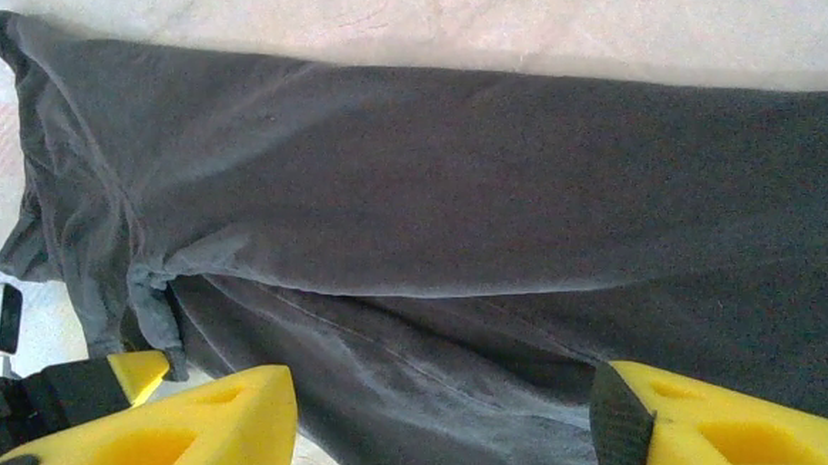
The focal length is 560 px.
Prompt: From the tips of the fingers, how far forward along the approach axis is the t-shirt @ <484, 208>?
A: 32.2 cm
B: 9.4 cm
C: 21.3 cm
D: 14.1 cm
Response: D

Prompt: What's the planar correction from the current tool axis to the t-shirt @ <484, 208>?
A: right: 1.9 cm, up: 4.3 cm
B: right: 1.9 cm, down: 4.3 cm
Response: B

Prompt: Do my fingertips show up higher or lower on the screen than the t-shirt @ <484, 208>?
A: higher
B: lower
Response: B

